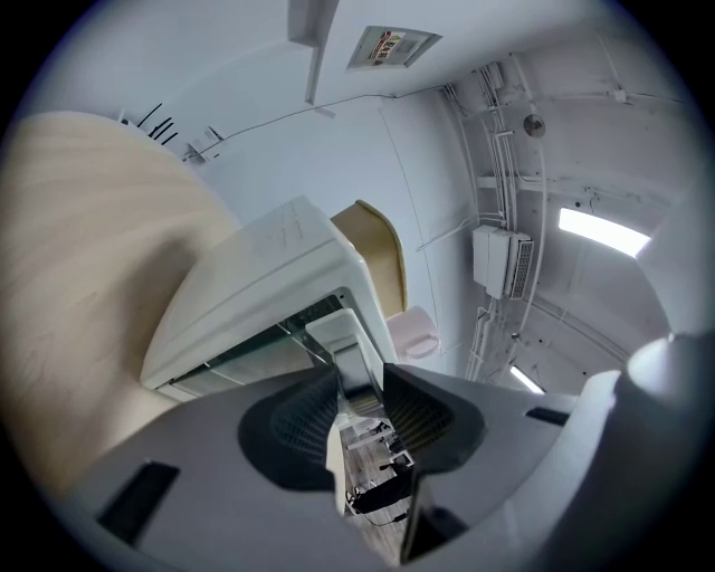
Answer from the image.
depth of the white door handle @ (340,335): 0.11 m
pixel (445,356) depth from viewpoint: 3.38 m
viewer distance to pixel (294,171): 1.20 m
